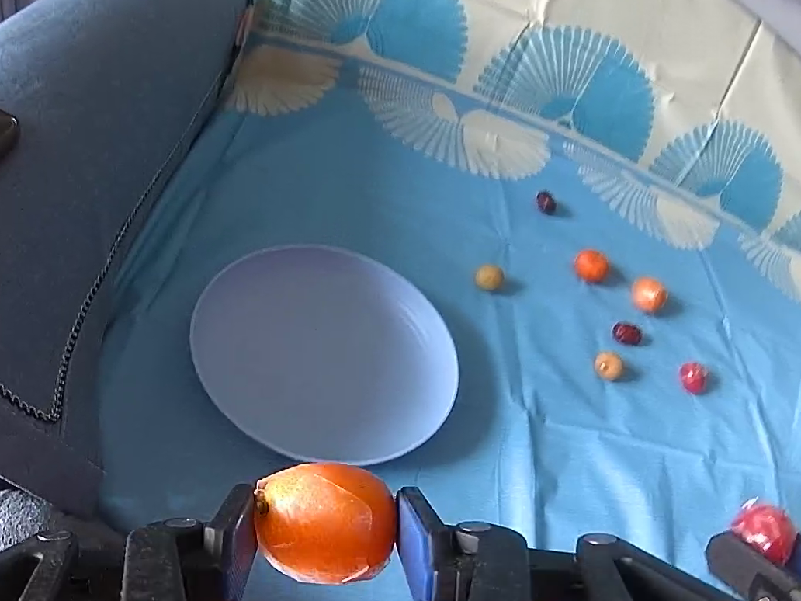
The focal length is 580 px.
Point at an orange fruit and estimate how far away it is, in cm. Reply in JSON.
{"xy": [324, 522], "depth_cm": 12.6}
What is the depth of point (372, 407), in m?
0.410
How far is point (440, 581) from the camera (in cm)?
10.0
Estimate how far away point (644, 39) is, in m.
0.611
